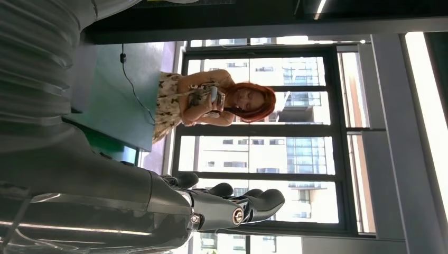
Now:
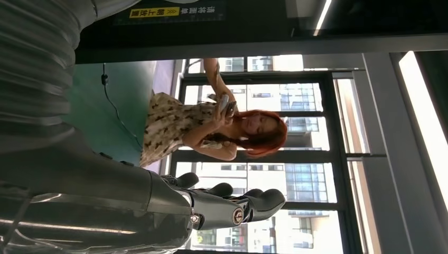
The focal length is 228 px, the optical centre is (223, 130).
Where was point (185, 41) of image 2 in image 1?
[198, 24]
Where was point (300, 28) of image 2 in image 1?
[302, 11]
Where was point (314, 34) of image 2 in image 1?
[315, 18]
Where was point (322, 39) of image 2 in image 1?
[322, 22]
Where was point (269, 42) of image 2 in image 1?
[274, 25]
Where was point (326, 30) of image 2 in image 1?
[326, 14]
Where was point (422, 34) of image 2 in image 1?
[413, 18]
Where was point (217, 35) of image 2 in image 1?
[227, 18]
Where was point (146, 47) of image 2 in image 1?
[162, 30]
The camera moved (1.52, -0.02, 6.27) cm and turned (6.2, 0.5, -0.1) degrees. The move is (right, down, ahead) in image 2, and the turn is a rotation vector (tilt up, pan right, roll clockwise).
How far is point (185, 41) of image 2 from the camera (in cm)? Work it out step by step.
In image 1: (198, 24)
Lens distortion: small
Without the rotation = (198, 24) rotated by (-6.2, -0.5, 0.1) degrees = (197, 53)
Parallax in x = 197 - 185 = 12 px
Pixels from centre = 197 - 223 = -26 px
Depth = (focal length * move right - pixels from centre * move ahead) / parallax = (228 * 1.52 - (-26) * 6.27) / 12 = (346.56 - (-163.02)) / 12 = 509.58 / 12 = 42.5 cm
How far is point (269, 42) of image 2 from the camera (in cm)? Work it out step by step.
In image 1: (274, 25)
Lens distortion: small
Without the rotation = (274, 25) rotated by (-6.2, -0.5, 0.1) degrees = (270, 54)
Parallax in y = 54 - 42 = 12 px
Pixels from centre = 54 - 130 = -76 px
Depth = (focal length * move down - pixels from centre * move ahead) / parallax = (228 * (-0.02) - (-76) * 6.27) / 12 = (-4.56 - (-476.52)) / 12 = 471.96 / 12 = 39.3 cm
